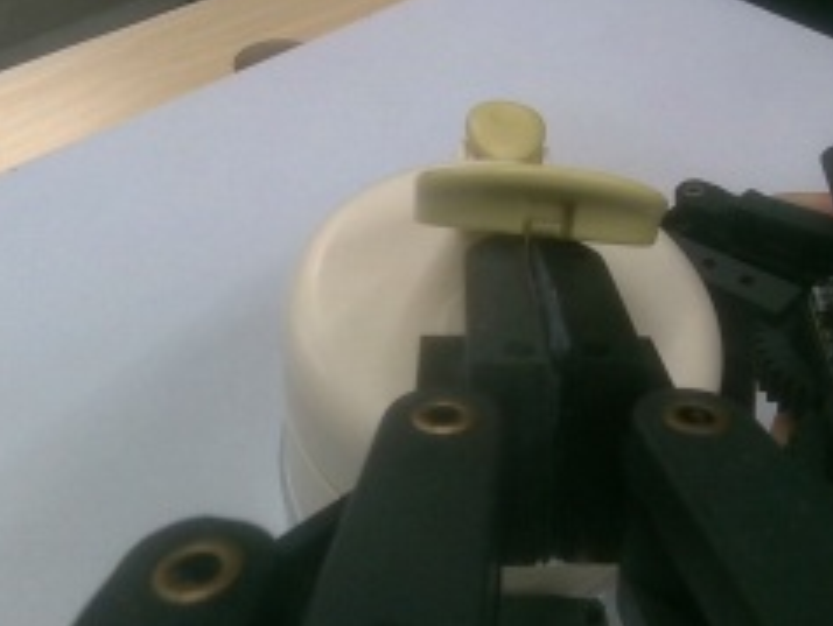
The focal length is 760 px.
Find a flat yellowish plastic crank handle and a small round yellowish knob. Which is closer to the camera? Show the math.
Flat yellowish plastic crank handle: pixel (544, 197), depth ~ 10.2 cm
Small round yellowish knob: pixel (502, 131), depth ~ 17.3 cm
Compare the depths: 10.2 < 17.3
Closer to the camera: flat yellowish plastic crank handle
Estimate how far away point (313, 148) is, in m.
0.338
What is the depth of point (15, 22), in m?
1.580
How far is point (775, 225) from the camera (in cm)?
17.0
